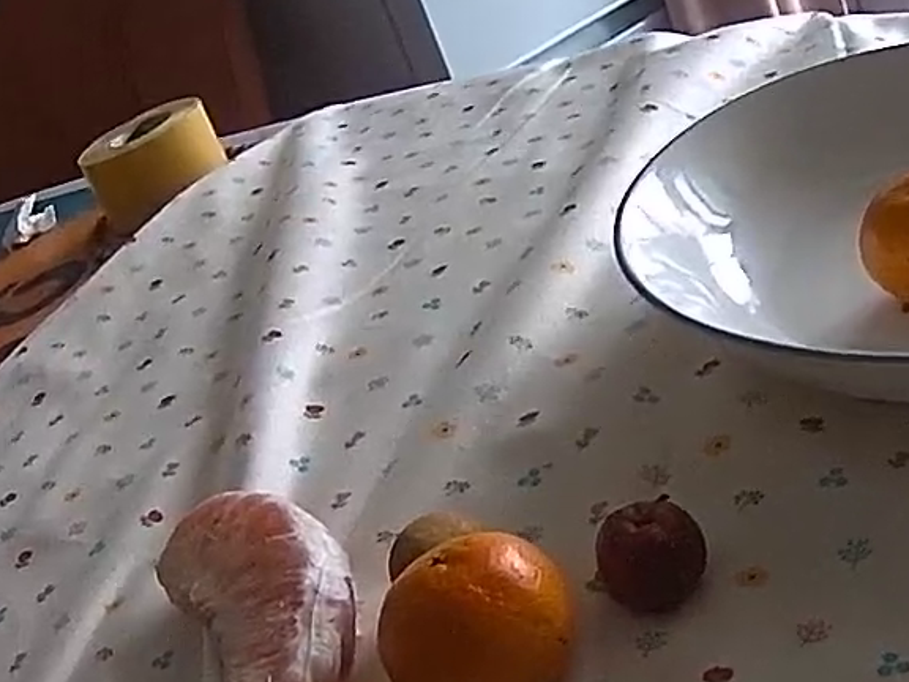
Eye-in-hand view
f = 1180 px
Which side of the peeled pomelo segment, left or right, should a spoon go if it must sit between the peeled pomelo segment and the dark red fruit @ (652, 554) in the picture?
right
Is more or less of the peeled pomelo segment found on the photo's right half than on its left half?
less
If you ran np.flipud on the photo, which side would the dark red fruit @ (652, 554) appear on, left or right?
right
